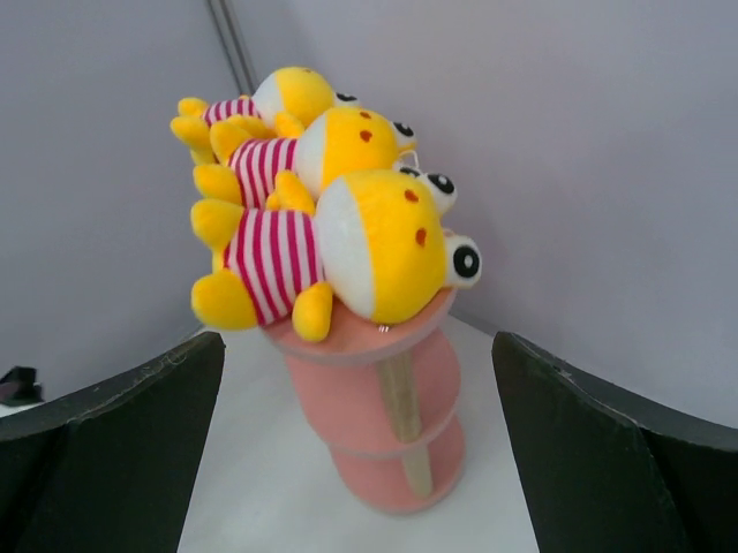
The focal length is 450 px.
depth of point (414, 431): 42.8 centimeters
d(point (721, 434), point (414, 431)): 37.7 centimeters
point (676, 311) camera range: 51.0 centimeters
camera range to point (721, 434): 7.1 centimeters
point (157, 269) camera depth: 82.3 centimeters
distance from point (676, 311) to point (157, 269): 80.4 centimeters
